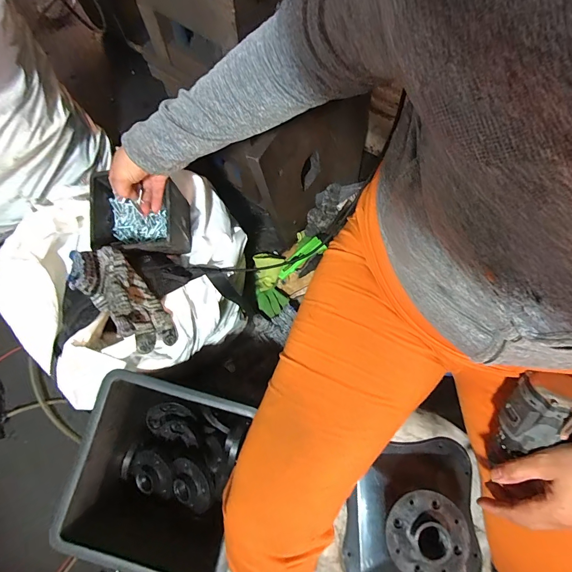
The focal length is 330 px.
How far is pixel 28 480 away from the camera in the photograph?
78.5 centimetres

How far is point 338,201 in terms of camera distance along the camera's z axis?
81.6 cm

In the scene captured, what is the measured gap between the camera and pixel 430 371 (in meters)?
0.432

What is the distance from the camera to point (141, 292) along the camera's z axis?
1.727 feet

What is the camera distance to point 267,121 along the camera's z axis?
0.397 meters

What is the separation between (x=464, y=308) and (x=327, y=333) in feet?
0.515

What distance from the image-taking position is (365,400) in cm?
38.4

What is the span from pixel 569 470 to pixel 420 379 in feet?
0.510

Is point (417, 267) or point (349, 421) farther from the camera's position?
point (349, 421)

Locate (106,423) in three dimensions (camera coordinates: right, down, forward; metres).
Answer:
(-0.289, 0.222, 0.538)

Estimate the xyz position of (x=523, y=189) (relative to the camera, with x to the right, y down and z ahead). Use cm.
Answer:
(12.0, -4.9, 16.9)

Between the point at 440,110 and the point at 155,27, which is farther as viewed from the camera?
the point at 155,27

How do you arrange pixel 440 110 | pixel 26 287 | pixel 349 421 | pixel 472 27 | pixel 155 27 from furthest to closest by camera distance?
pixel 26 287
pixel 155 27
pixel 349 421
pixel 440 110
pixel 472 27

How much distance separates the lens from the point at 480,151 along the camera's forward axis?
174 mm

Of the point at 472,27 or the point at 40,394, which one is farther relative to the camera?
the point at 40,394

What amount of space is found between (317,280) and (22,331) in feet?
1.646

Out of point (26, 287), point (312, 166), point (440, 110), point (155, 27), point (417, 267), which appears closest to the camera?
point (440, 110)

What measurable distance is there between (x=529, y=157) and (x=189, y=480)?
25.72 inches

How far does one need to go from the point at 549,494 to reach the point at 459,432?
0.169m

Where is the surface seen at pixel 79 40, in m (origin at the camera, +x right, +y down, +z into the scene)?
(-0.658, -0.783, 1.065)

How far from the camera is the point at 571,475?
32.1cm

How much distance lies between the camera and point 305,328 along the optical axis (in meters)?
0.426
